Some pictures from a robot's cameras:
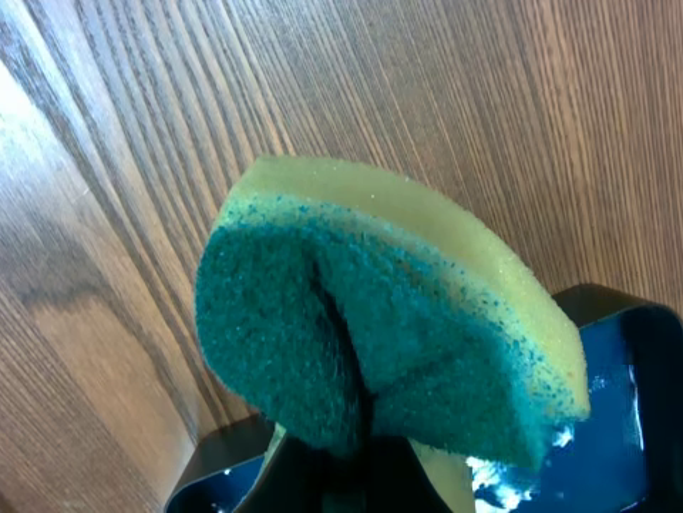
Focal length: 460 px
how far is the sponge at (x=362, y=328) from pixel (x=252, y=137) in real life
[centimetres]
15.7

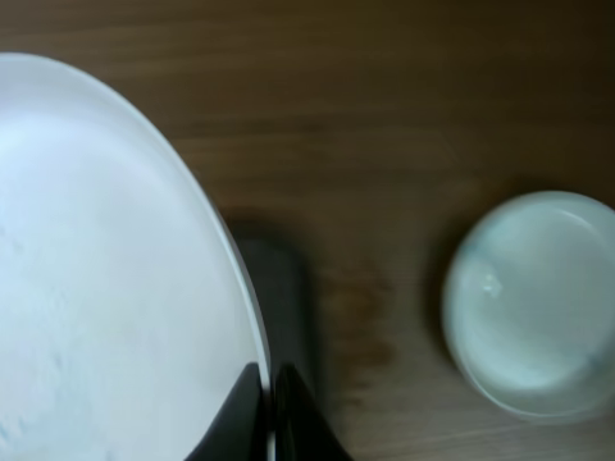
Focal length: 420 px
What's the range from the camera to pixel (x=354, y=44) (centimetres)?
35.0

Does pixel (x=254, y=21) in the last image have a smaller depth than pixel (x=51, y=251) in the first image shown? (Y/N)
N

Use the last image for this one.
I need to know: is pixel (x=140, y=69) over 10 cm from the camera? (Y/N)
Y

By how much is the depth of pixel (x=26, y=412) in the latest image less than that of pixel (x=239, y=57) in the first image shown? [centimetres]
7.7

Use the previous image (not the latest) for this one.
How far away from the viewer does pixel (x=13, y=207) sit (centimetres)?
20.9

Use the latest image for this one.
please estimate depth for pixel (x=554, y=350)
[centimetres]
37.8

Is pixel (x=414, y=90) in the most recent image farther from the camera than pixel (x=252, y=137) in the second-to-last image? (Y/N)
Y

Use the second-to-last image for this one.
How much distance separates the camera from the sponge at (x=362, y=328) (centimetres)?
7.3

